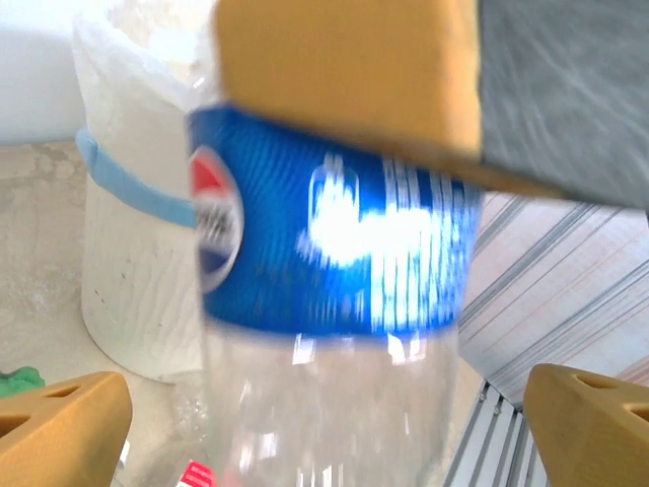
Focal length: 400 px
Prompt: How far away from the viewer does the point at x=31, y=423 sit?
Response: That's 68 millimeters.

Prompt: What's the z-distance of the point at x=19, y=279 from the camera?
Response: 414 millimeters from the camera.

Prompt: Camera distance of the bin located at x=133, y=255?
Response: Estimated at 294 millimeters.

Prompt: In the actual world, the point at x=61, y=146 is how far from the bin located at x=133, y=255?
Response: roughly 411 millimeters

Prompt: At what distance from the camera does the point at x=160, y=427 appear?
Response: Looks like 376 millimeters.

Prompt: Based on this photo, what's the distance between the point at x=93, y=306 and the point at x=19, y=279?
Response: Somewhere around 114 millimeters.

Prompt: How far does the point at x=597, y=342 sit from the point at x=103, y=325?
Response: Around 684 millimeters.

